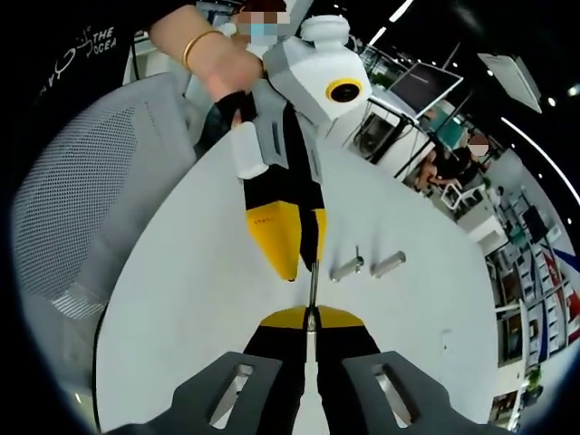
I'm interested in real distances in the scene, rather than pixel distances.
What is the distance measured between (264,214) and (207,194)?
7.89 inches

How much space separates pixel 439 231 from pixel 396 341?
426 millimetres

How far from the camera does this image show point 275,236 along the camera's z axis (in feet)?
0.361

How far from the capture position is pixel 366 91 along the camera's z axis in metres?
0.121

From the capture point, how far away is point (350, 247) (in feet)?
1.040

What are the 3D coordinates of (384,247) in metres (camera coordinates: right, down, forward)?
(0.162, 0.051, 0.352)

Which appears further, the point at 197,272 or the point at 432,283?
the point at 432,283

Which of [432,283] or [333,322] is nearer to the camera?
[333,322]

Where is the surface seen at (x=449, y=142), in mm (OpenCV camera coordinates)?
(1293, -696, 1223)

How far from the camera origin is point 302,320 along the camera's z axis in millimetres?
90

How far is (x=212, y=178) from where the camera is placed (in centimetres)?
28.4

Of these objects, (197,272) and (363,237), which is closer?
(197,272)

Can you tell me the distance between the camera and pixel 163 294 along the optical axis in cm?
16.7

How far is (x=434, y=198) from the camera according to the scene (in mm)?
2097

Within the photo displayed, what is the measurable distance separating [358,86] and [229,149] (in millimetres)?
291

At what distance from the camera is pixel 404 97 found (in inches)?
21.04

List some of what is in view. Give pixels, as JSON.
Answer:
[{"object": "cotter pin", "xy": [313, 286]}]

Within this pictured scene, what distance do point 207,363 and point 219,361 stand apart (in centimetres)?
15.9
